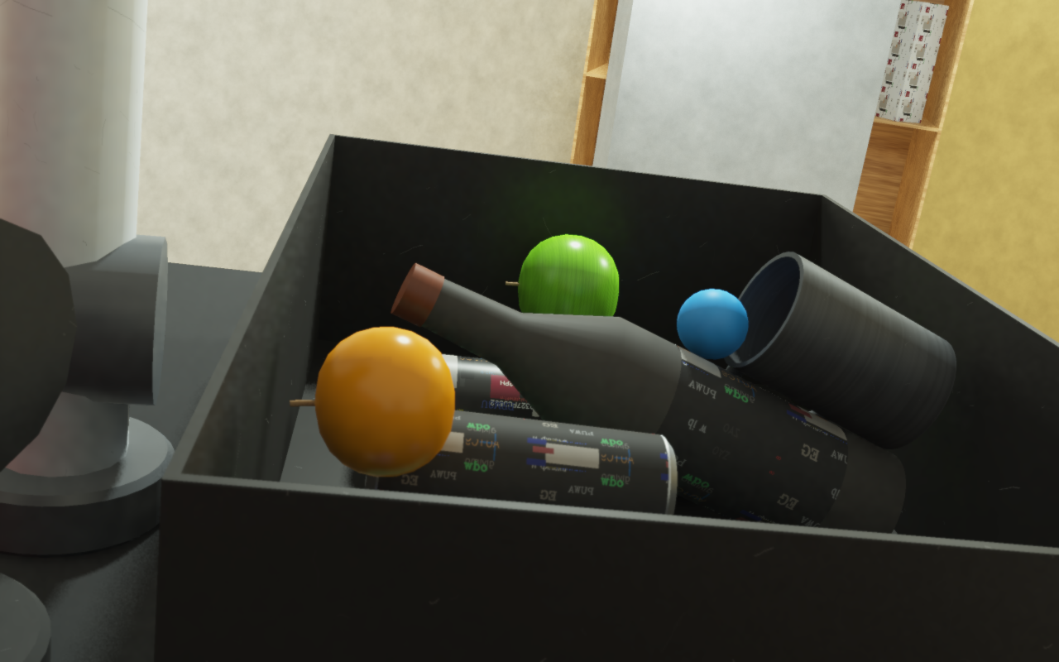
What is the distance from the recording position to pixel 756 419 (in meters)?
0.62

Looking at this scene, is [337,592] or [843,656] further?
[843,656]

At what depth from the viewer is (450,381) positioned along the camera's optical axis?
451 mm

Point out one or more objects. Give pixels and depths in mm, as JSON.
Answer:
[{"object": "ball", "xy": [712, 323], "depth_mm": 630}, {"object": "bottle", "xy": [678, 400], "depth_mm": 611}]

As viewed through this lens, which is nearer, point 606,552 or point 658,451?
point 606,552

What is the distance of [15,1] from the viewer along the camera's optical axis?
0.55 meters

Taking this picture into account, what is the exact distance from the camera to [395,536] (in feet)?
1.08

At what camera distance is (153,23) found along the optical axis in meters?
3.01

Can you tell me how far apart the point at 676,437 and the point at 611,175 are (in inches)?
13.67

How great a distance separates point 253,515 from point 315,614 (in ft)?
0.12

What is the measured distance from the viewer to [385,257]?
914 millimetres

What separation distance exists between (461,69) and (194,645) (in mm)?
3358

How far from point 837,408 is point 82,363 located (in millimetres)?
400

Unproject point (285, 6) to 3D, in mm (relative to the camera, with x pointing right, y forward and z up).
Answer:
(-680, 3190, 904)

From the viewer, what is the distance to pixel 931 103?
2.30 meters

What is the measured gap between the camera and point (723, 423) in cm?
61.7

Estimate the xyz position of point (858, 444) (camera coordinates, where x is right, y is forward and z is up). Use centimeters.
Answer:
(18.7, 65.2, -6.5)

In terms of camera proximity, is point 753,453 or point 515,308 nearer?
point 753,453
